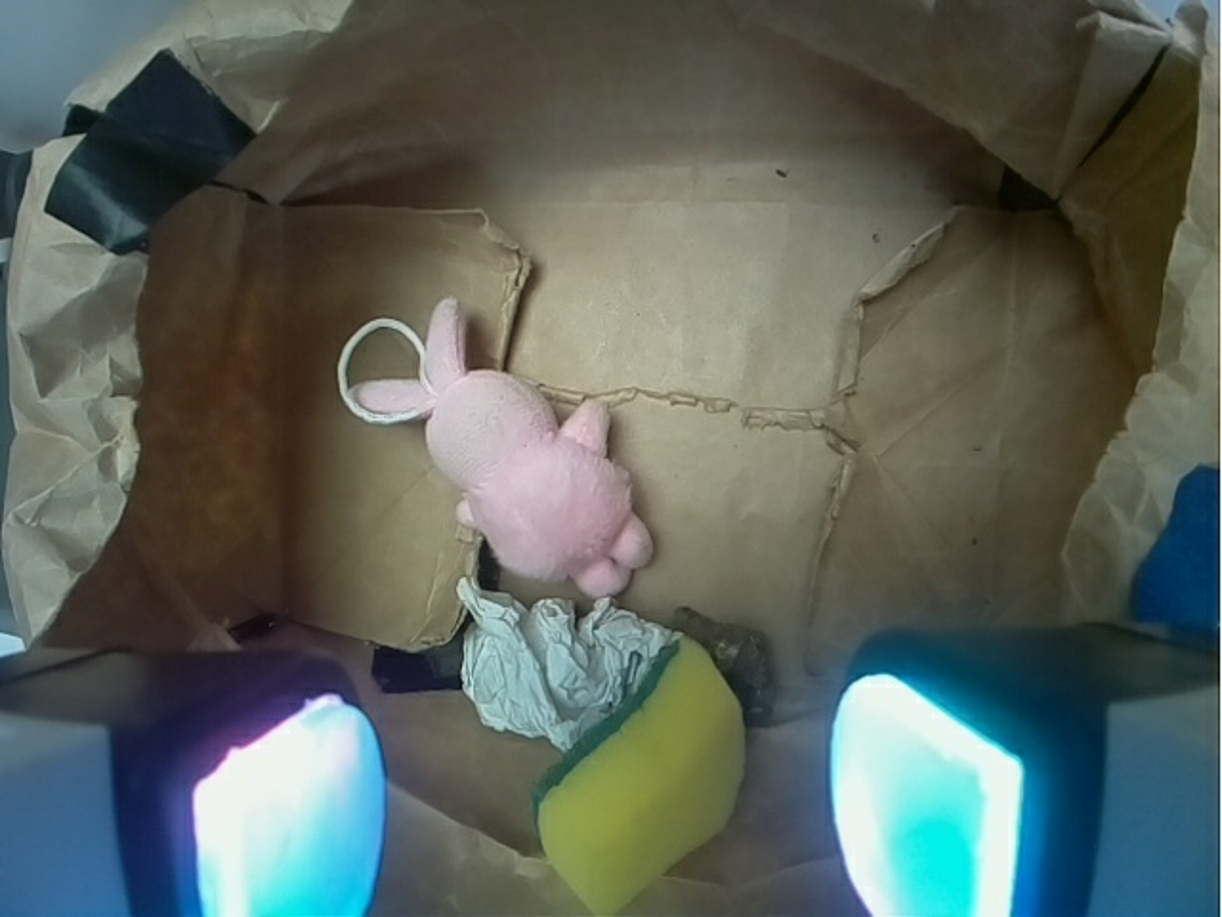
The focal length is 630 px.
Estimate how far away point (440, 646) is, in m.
0.210
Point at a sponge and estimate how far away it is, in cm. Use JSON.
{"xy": [642, 791], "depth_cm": 14.6}
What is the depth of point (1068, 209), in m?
0.131
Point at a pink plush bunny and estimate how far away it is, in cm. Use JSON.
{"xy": [545, 495], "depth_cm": 17.1}
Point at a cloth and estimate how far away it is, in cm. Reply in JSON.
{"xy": [545, 673], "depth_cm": 18.0}
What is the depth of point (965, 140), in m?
0.169
